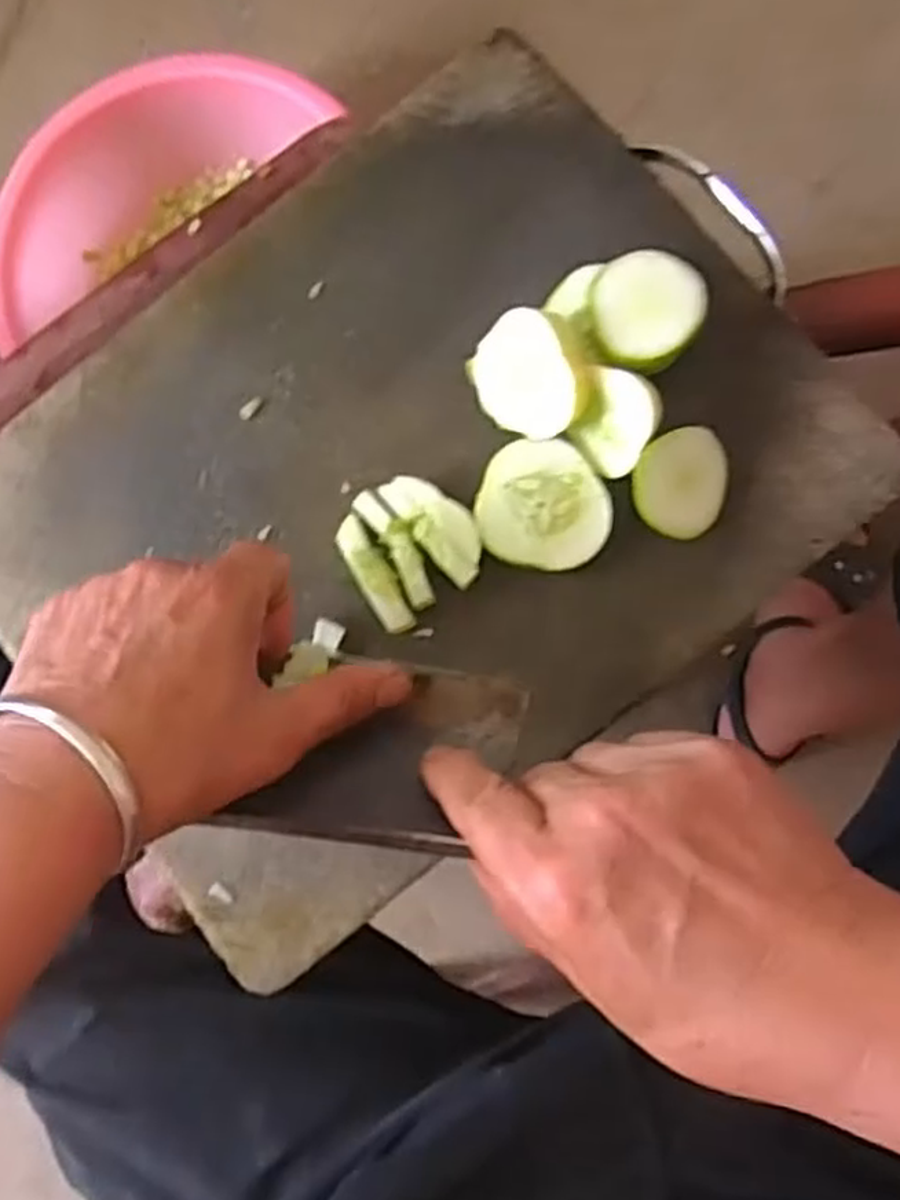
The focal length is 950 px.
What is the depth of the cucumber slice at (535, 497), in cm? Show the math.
Opposite edges: (473, 507), (613, 507)
Actual size: about 5.8 cm
Size in the image = 613 - 473 = 140 px
Distance from the camera = focal length * actual size / size in the image = 950 * 5.8 / 140 = 39.4 cm
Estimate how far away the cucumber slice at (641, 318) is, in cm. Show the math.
Opposite edges: (648, 248), (648, 373)
Actual size: about 5.0 cm
Size in the image = 373 - 248 = 125 px
Distance from the camera = focal length * actual size / size in the image = 950 * 5.0 / 125 = 38.0 cm
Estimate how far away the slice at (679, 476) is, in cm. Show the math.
Opposite edges: (681, 427), (681, 541)
Actual size: about 4.6 cm
Size in the image = 541 - 427 = 114 px
Distance from the camera = focal length * actual size / size in the image = 950 * 4.6 / 114 = 38.3 cm
